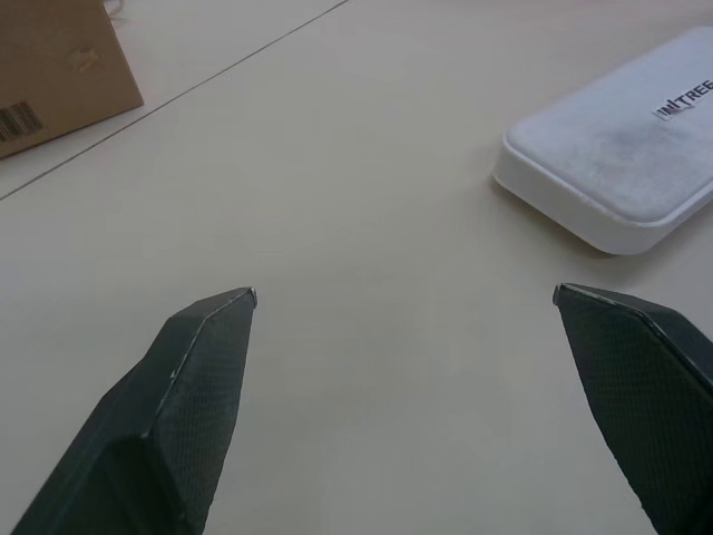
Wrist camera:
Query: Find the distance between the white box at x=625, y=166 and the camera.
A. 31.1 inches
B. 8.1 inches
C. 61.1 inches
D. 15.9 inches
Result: B
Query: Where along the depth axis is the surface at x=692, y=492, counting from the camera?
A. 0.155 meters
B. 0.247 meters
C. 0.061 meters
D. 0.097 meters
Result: C
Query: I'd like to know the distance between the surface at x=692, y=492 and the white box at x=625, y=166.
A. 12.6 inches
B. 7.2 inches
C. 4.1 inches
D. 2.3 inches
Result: B
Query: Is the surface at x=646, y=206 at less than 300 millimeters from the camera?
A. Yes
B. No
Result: A
